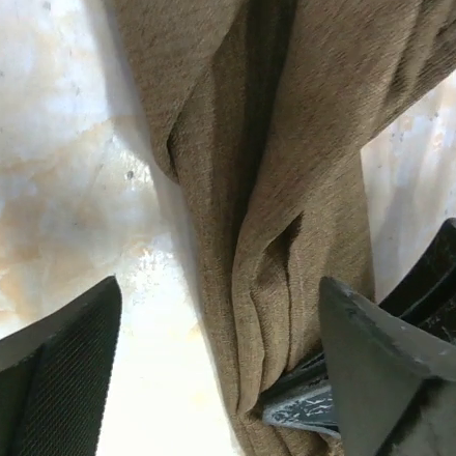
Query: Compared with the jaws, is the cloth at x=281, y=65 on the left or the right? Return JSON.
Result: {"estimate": "right"}
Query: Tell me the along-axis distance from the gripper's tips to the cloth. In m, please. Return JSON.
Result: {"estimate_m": 0.065}
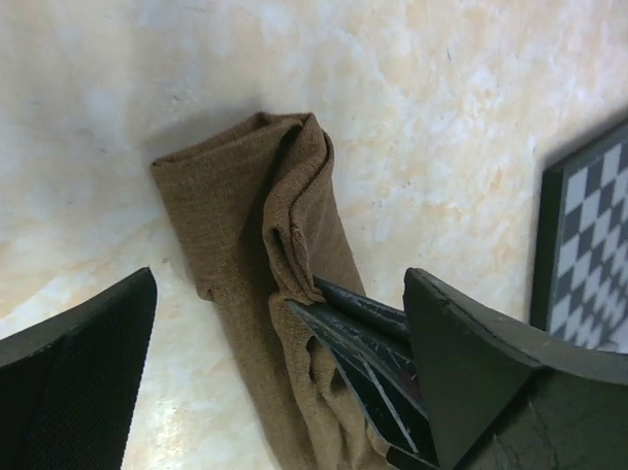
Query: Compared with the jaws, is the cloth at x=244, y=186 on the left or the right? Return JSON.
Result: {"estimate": "left"}
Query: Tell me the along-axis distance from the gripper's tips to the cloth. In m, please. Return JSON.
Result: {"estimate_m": 0.056}
